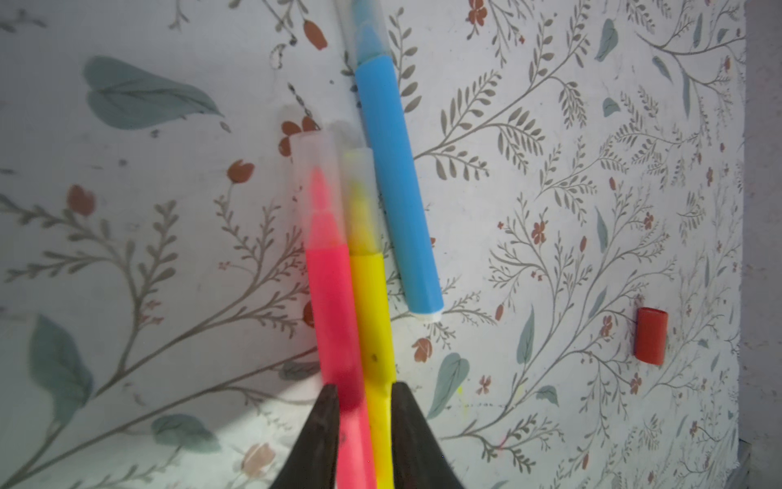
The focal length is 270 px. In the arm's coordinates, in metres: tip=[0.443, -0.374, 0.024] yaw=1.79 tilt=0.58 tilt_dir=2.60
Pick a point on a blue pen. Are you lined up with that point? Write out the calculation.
Blue pen: pixel (394, 190)
Where the gripper would land: (360, 391)
Offset right in the picture: about 0.016 m
Offset up in the picture: about 0.069 m
Picture right, in the arm's axes = (cos(yaw), sin(yaw)) = (cos(1.79), sin(1.79)) = (-0.217, 0.976)
Picture up, in the arm's axes = (-sin(yaw), cos(yaw)) = (-0.976, -0.217)
Move = offset right * picture right + offset up * picture up = 0.016 * (-0.217, 0.976) + 0.069 * (-0.976, -0.217) = (-0.071, 0.001) m
Goal = tip + move = (0.443, -0.374) + (-0.071, 0.001) = (0.372, -0.373) m
Distance to move = sqrt((-0.071)^2 + 0.001^2) = 0.071 m
Lined up (within 0.02 m)? 0.071 >= 0.02, so no
